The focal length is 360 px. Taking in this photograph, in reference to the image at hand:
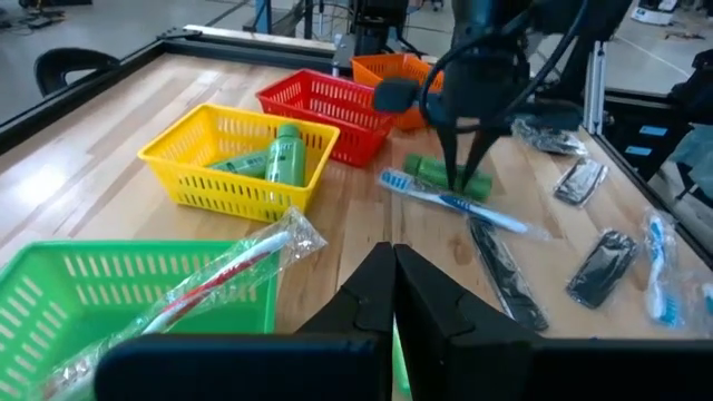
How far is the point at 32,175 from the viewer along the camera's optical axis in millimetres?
350

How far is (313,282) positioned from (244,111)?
0.202 metres

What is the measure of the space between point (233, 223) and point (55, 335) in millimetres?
146

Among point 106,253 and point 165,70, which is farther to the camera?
point 165,70

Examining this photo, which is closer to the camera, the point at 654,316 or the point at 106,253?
the point at 106,253

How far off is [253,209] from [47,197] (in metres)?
0.192

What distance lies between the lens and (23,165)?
0.360m

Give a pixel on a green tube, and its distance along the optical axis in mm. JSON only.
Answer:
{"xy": [429, 170], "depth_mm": 400}

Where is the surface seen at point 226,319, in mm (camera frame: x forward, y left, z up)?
(251, 92, -80)

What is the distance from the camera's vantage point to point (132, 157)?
0.390 m

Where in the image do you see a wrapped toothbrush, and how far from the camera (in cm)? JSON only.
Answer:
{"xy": [223, 277], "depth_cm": 21.6}

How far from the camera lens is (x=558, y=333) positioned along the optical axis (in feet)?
0.892

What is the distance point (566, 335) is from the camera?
0.891 feet

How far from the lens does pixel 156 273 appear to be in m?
0.234

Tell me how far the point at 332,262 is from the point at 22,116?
0.402m

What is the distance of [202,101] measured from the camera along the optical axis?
20.11 inches

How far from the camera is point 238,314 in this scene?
0.838ft

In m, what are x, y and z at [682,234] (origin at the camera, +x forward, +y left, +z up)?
(0.384, -0.348, -0.033)

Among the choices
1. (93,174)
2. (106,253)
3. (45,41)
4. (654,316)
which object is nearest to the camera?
(106,253)
